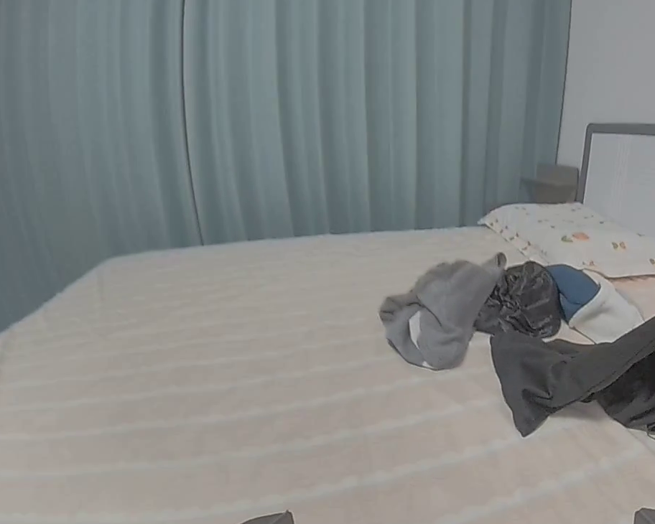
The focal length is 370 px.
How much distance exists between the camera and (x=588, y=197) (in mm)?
1271

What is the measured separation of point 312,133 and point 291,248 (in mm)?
604

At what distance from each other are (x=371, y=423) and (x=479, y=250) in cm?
81.4

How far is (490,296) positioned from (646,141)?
3.003 ft

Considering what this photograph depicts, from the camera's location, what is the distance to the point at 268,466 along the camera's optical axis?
39.2 cm

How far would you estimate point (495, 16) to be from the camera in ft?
4.797

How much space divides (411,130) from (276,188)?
631 millimetres

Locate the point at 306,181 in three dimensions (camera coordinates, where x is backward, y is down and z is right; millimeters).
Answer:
(-1703, -349, -99)

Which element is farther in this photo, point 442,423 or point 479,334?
point 479,334

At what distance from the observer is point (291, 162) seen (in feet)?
5.550

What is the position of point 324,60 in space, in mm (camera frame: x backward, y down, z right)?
(-1558, -844, -53)

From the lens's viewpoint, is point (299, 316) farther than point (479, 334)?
Yes

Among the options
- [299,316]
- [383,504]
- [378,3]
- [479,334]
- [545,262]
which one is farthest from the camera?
[378,3]

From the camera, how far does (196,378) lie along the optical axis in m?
0.594

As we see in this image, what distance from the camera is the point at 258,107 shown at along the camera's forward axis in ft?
5.349

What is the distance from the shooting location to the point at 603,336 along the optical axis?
498mm

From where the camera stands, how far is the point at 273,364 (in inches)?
23.79

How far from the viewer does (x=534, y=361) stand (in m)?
0.431

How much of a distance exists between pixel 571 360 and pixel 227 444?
437 millimetres

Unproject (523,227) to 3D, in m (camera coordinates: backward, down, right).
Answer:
(-1.101, -0.134, 0.620)

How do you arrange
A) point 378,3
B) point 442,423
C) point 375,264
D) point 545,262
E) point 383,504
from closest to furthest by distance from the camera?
point 383,504, point 442,423, point 545,262, point 375,264, point 378,3

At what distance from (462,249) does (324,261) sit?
424 mm

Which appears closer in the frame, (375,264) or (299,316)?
(299,316)
